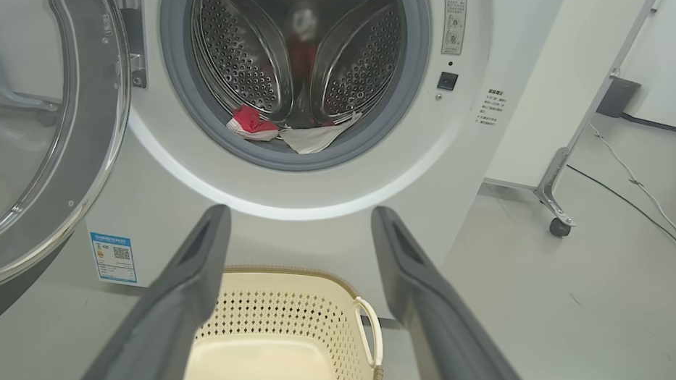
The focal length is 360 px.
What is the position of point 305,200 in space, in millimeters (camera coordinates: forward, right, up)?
(536, -50, -18)

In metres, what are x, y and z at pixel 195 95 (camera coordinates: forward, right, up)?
(0.449, -0.187, 0.124)

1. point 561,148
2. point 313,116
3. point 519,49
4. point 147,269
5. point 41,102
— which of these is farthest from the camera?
point 561,148

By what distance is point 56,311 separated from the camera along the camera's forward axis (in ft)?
1.654

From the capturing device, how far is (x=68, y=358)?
0.462 metres

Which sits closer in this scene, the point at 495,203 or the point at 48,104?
the point at 48,104

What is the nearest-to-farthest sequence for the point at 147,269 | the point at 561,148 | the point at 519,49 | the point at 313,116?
the point at 519,49 < the point at 147,269 < the point at 313,116 < the point at 561,148

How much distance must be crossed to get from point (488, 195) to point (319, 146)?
98.1 centimetres

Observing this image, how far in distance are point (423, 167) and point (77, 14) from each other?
1.377 ft

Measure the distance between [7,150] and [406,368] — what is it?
68.3cm

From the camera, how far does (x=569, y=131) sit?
115.6 cm

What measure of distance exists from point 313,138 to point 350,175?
76 millimetres

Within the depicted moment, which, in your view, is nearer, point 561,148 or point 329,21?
point 329,21

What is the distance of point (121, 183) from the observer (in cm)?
49.0

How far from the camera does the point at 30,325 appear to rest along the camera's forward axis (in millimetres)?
473

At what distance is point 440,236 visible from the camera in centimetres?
56.4

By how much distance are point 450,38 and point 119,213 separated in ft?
1.727

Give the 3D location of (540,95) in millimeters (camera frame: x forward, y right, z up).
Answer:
(1092, 606, 282)

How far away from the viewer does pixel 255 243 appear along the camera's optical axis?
22.01 inches

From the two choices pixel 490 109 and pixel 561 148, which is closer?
pixel 490 109

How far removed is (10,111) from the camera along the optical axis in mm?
254

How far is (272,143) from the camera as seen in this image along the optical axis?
1.639 feet

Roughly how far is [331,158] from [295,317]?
26.6cm
